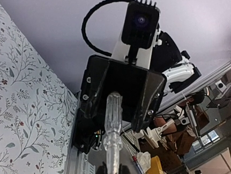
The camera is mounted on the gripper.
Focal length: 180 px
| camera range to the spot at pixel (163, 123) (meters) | 1.52 |
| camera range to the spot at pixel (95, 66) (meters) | 0.19 |
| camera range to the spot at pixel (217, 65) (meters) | 0.78 |
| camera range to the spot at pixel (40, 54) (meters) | 0.69 |
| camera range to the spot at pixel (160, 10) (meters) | 0.65 |
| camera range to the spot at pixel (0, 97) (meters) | 0.37 |
